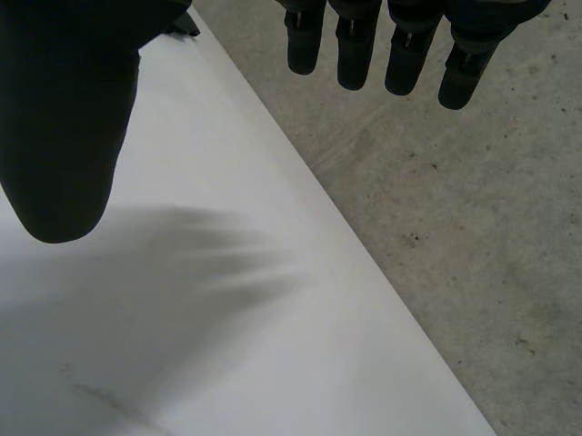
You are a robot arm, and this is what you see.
From where the picture was taken, the point at <557, 56> is about 49.2 cm away.
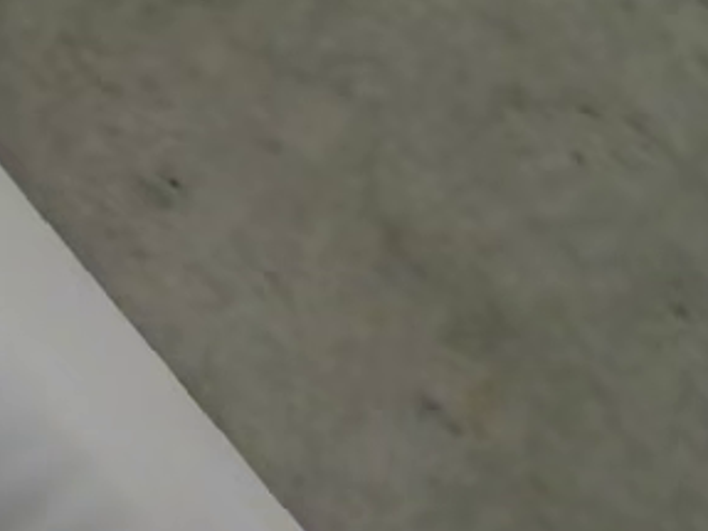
From where the picture was taken, the point at <284, 95> is about 57.5 cm away.
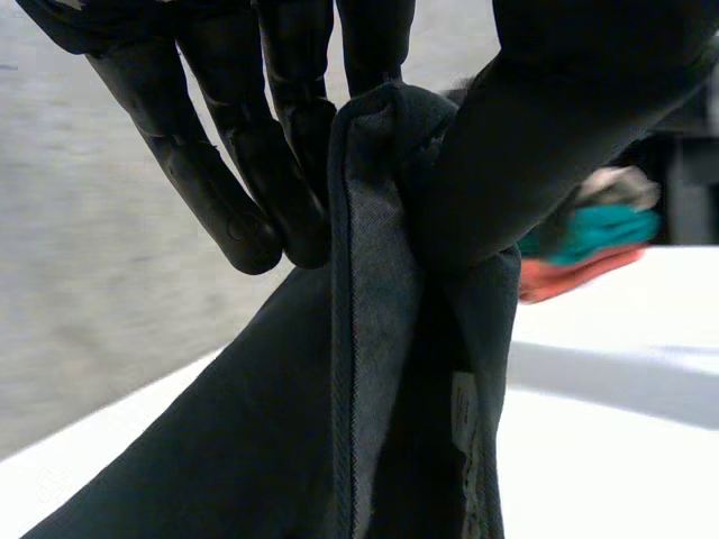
From where the picture was taken, the point at <558, 401> is about 51.7 cm away.
